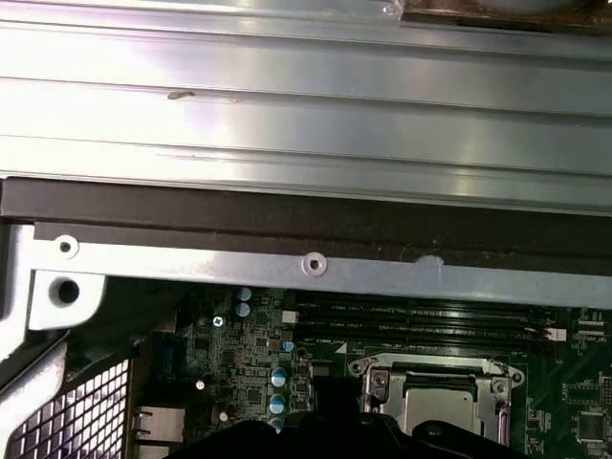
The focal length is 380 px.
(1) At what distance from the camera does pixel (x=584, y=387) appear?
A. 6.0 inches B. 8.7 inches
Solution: B.
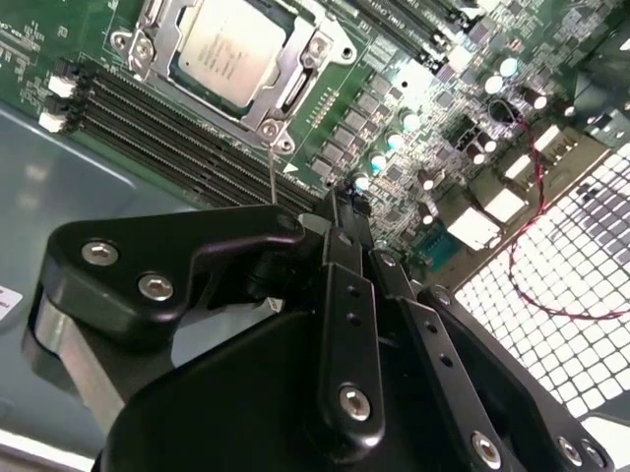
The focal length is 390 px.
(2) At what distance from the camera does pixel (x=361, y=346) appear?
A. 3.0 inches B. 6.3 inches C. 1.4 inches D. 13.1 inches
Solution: A.
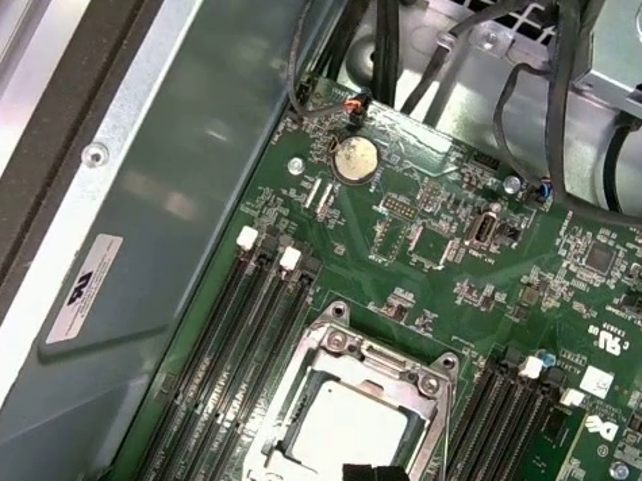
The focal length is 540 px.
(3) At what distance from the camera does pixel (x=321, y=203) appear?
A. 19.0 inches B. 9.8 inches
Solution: B.
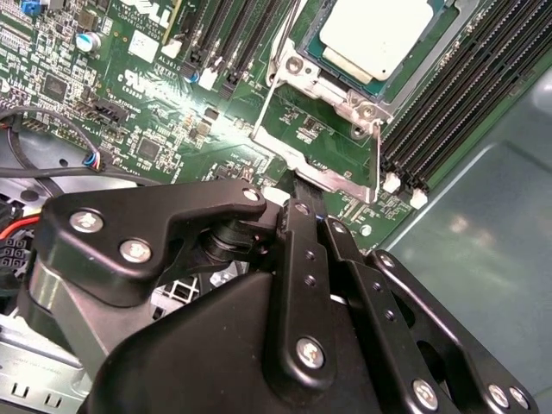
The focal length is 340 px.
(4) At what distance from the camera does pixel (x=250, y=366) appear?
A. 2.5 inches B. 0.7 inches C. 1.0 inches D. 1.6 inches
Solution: A.
